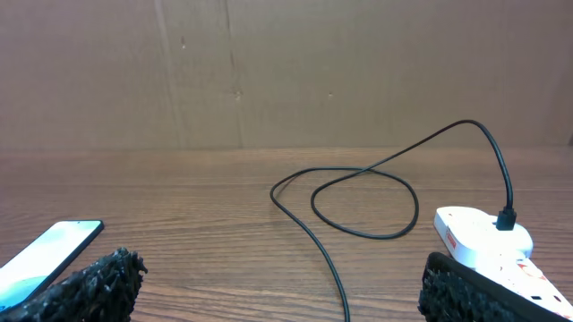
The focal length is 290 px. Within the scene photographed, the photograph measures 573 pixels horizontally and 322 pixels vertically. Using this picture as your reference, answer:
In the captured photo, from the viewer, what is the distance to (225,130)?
64.0cm

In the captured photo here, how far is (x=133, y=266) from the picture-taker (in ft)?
0.301

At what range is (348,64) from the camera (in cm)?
55.1

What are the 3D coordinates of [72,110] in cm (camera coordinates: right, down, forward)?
(-48.9, -11.4, 66.6)

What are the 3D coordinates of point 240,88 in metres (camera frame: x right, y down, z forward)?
(-0.089, -0.147, 0.595)

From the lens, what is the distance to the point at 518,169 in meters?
0.495

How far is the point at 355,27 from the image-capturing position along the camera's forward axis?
0.522 m

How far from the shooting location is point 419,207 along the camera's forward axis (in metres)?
0.418

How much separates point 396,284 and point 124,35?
640 mm

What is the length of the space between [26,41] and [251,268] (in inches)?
26.96

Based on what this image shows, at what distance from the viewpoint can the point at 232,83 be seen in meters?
0.593

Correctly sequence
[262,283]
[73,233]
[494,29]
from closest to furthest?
[262,283] < [73,233] < [494,29]

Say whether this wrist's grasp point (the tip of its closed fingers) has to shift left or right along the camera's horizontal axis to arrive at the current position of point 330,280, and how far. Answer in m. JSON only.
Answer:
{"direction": "right", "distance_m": 0.051}

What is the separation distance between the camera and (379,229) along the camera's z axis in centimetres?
37.9

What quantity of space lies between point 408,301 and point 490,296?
0.252 m

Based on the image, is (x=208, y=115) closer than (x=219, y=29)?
No

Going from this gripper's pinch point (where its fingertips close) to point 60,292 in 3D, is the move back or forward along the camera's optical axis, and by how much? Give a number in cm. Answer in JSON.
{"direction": "back", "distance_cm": 3.1}

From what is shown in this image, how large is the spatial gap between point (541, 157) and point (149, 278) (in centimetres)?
66.9

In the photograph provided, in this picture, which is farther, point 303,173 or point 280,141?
point 280,141

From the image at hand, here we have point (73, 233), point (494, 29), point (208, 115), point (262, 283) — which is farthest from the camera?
point (208, 115)

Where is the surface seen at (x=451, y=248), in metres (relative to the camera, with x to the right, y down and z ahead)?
(0.177, 0.094, 0.304)

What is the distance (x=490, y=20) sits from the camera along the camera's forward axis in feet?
1.614

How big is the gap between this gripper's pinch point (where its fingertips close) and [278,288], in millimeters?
235

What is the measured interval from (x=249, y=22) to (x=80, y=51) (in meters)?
0.368

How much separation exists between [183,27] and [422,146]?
1.754ft

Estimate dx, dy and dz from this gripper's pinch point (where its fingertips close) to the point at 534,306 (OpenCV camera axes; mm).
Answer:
(53, -4, -34)
